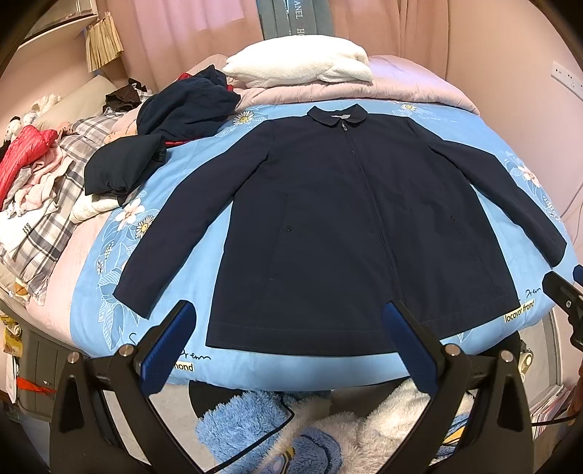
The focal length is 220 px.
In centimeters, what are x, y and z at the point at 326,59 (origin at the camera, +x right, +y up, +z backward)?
(12.6, 60.7, -57.3)

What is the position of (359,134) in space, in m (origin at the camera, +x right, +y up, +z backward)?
(0.177, 0.263, -0.503)

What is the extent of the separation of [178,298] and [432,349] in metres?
0.35

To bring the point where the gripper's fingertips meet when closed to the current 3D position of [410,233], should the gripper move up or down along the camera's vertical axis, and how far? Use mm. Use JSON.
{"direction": "up", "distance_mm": 44}

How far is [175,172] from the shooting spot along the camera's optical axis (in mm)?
525

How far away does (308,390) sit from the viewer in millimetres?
231

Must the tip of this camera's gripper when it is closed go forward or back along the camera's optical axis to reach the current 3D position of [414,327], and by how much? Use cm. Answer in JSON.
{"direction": "back", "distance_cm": 5.0}

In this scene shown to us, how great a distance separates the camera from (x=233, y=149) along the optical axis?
520mm

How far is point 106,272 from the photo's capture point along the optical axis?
14.91 inches

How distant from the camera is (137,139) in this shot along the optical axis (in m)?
0.49

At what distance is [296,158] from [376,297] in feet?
1.09

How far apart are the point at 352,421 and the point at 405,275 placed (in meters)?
0.22

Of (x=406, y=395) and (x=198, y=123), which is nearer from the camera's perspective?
(x=406, y=395)

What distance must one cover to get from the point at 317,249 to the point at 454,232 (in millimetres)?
232

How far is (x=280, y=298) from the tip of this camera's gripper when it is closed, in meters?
0.17

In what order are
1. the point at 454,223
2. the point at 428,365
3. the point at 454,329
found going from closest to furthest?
the point at 428,365 < the point at 454,329 < the point at 454,223

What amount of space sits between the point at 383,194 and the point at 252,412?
0.40m

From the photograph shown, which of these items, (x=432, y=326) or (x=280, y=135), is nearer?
(x=432, y=326)

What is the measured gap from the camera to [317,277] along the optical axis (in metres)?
0.30

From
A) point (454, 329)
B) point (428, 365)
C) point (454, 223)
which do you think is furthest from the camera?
point (454, 223)

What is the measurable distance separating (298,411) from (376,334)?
0.558ft

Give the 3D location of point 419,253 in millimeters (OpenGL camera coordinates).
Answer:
(189, -21, -288)

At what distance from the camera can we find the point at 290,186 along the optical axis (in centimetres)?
41.5

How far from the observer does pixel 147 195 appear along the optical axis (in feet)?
1.62

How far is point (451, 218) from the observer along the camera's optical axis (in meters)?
0.31

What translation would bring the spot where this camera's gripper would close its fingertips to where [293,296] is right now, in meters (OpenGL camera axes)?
(0.005, -0.041, -0.159)

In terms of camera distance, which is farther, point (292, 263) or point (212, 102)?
point (212, 102)
